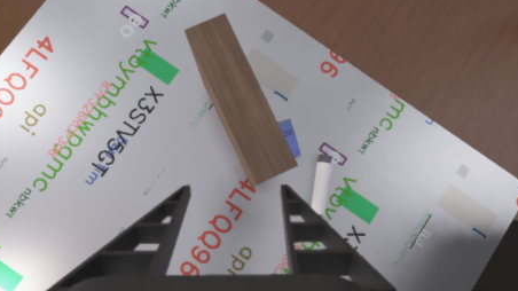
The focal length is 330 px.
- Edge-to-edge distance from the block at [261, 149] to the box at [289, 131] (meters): 0.019
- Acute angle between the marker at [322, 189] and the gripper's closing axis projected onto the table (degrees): 81
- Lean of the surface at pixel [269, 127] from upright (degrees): 90
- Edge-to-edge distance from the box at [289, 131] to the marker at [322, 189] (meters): 0.023
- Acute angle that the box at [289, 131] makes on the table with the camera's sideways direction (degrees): 74
